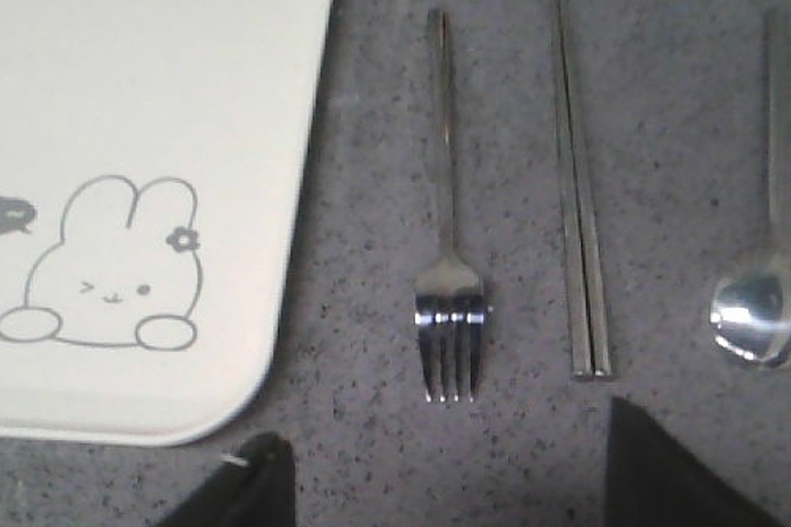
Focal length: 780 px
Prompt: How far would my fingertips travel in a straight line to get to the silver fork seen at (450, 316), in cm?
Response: 16.0

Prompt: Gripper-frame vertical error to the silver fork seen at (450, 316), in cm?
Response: down 4.1

